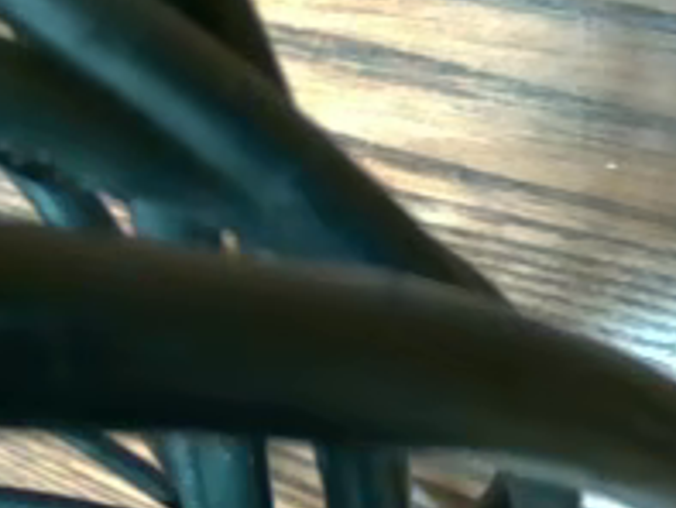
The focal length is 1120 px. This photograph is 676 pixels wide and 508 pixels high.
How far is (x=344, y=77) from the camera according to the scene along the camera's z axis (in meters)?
0.127

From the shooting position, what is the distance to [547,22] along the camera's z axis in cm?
11.3

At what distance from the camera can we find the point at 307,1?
12.6cm

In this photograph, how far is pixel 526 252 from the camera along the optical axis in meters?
0.123

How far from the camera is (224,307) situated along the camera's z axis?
4.6 centimetres

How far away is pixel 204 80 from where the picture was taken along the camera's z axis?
6.5cm

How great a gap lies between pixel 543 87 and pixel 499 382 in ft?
0.217

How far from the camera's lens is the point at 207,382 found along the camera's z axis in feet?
0.150

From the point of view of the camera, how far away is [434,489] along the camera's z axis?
0.445 feet

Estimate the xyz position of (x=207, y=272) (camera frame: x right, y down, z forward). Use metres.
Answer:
(-0.006, 0.001, 0.047)

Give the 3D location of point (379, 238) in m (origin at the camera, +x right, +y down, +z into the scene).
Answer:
(0.003, -0.001, 0.076)

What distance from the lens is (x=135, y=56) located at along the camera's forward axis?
0.063 meters

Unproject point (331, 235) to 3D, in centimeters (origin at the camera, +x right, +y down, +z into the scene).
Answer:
(-0.1, -0.1, 7.3)

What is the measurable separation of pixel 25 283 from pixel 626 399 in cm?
3.4
